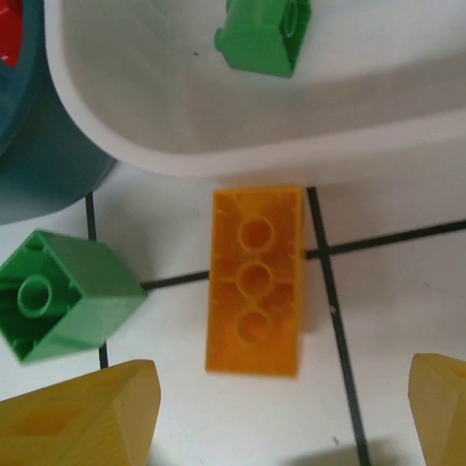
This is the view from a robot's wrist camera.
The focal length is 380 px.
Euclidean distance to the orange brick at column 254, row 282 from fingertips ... 5 cm
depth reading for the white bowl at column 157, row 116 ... 15 cm
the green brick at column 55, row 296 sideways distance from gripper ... left 7 cm
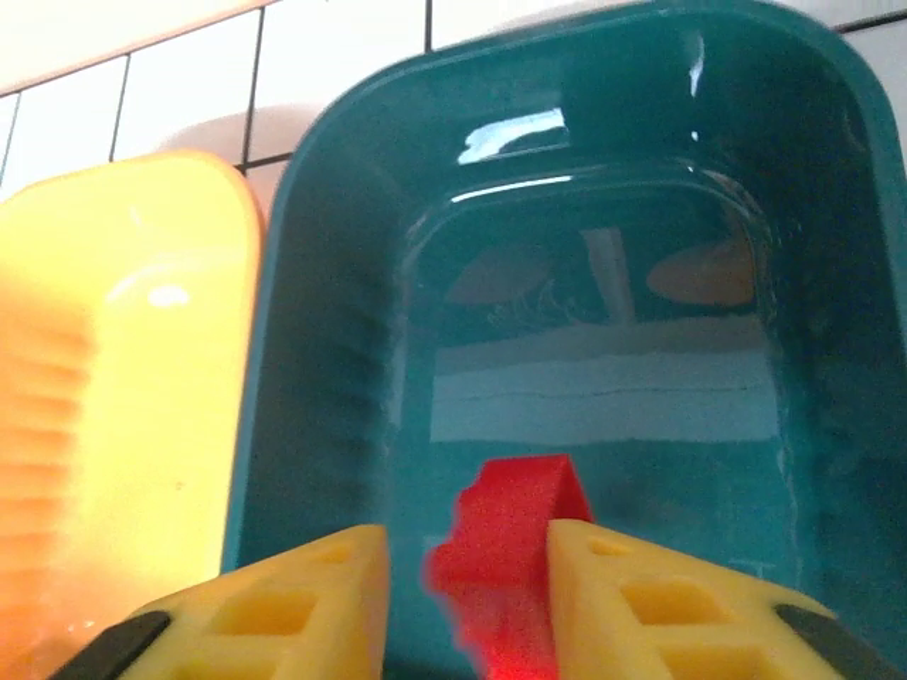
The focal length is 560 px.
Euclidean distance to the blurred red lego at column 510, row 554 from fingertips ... 1 cm
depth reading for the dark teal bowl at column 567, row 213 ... 21 cm
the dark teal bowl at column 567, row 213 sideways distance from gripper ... right 4 cm
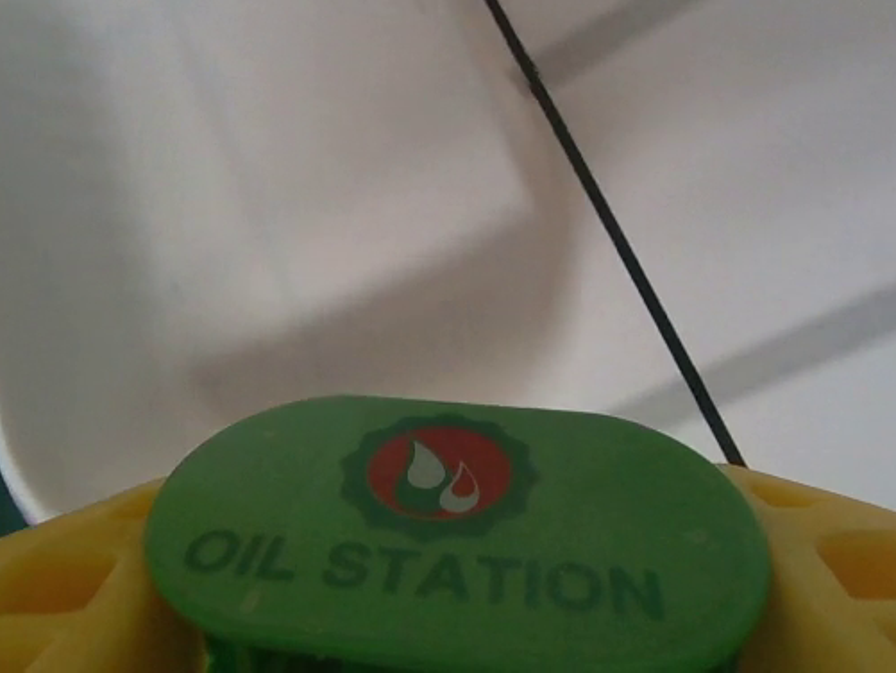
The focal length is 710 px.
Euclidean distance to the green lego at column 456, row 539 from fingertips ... 3 cm
